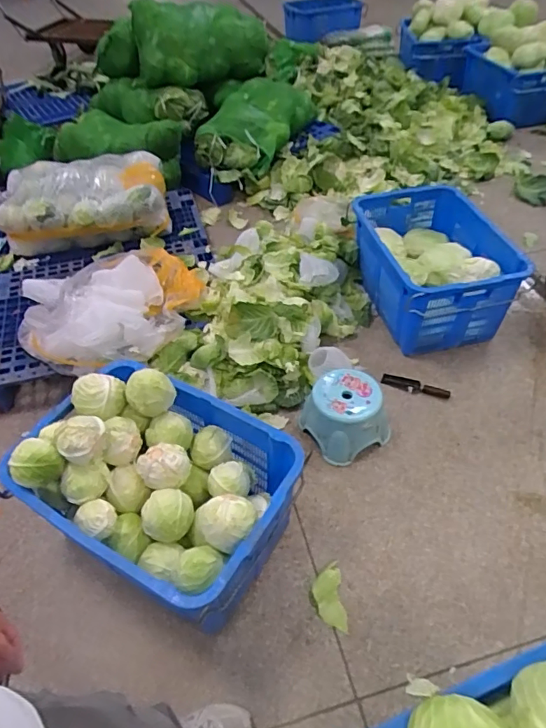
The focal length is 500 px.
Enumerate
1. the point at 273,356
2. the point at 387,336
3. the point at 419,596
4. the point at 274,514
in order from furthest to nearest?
the point at 387,336 → the point at 273,356 → the point at 419,596 → the point at 274,514

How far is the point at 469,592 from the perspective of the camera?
1.342m

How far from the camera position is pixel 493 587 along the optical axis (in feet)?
4.443

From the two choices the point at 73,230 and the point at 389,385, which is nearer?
the point at 389,385

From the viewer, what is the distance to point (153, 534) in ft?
3.983

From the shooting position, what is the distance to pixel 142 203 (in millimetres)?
2146

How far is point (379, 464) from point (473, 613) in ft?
1.573

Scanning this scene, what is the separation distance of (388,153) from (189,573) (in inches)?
88.17

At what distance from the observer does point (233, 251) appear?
85.36 inches

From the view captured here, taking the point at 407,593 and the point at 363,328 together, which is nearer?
the point at 407,593

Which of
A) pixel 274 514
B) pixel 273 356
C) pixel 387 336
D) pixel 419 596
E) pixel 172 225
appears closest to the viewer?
pixel 274 514

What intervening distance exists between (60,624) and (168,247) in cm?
152.1

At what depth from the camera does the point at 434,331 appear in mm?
1828

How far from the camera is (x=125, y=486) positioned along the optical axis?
4.220 feet

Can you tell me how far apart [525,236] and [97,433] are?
223.4cm

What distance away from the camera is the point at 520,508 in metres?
1.488

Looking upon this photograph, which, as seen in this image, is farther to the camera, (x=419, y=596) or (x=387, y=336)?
(x=387, y=336)

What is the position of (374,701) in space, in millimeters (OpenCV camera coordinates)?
(239, 794, 1174)

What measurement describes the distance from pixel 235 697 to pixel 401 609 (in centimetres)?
46.9

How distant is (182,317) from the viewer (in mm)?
1838

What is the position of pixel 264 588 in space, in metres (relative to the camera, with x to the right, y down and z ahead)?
(-0.023, 0.613, 1.365)

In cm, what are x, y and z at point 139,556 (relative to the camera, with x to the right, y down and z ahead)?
(-31.9, 46.0, 119.3)

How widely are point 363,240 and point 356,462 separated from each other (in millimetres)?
923
